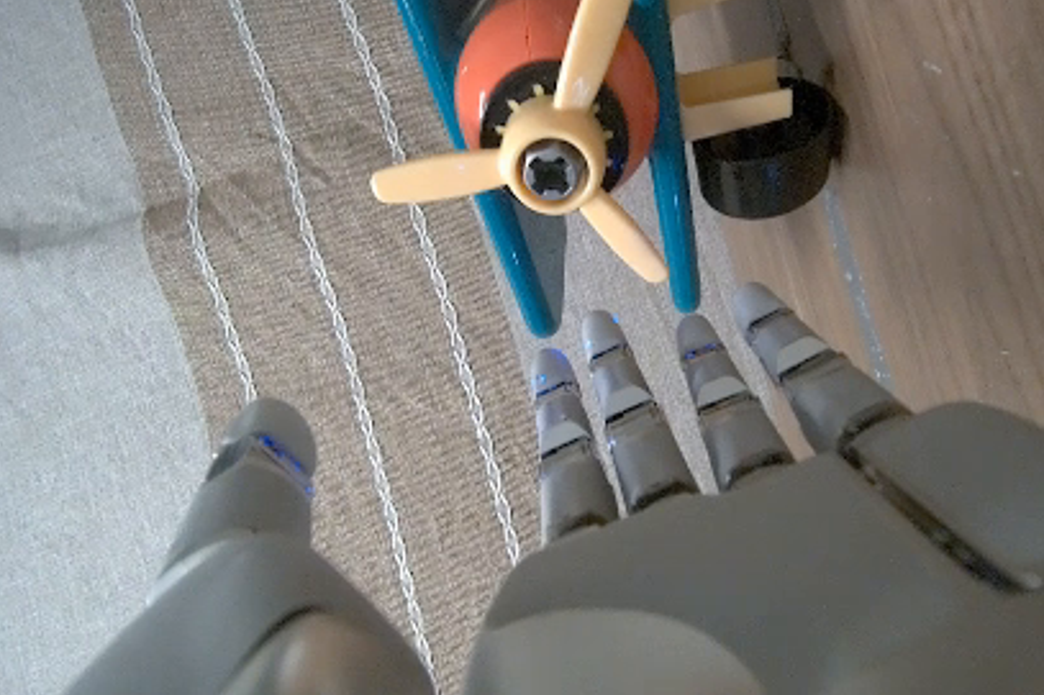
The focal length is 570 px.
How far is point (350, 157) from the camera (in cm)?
55.9
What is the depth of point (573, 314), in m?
0.541
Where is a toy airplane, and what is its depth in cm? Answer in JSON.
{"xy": [537, 21], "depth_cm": 18.9}
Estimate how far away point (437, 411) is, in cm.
54.2
